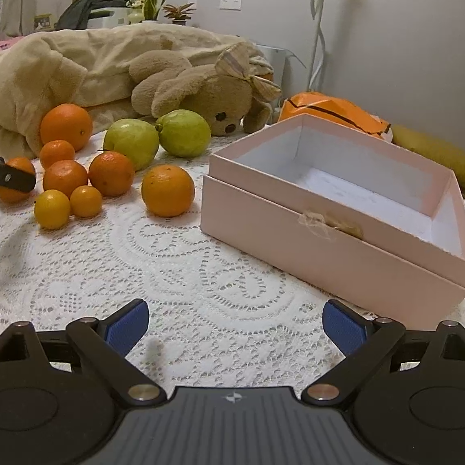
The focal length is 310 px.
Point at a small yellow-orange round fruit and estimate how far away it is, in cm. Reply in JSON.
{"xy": [168, 187], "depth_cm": 23.9}
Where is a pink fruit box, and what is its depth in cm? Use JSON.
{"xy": [347, 211], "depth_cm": 17.1}
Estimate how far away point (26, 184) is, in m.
0.227
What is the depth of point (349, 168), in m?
0.345
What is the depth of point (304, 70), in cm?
168.4
